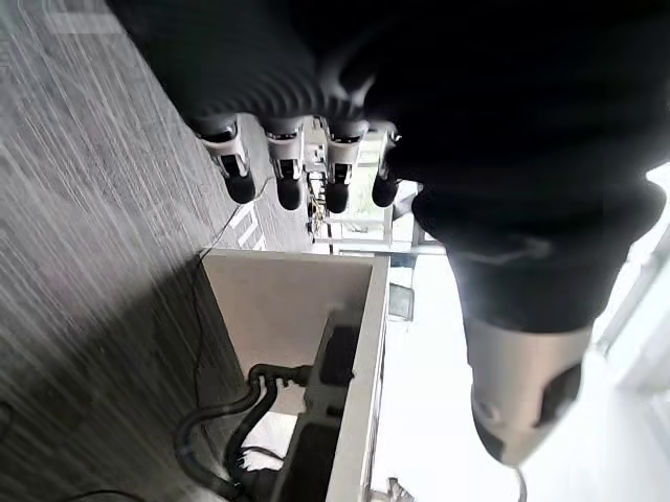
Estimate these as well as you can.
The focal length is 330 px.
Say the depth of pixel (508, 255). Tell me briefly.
Around 6.1 cm.
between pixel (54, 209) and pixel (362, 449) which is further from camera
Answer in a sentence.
The more distant is pixel (54, 209).
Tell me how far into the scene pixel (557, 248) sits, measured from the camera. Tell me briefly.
About 5.7 cm from the camera.
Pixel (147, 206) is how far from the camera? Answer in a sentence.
Its depth is about 95.5 cm.
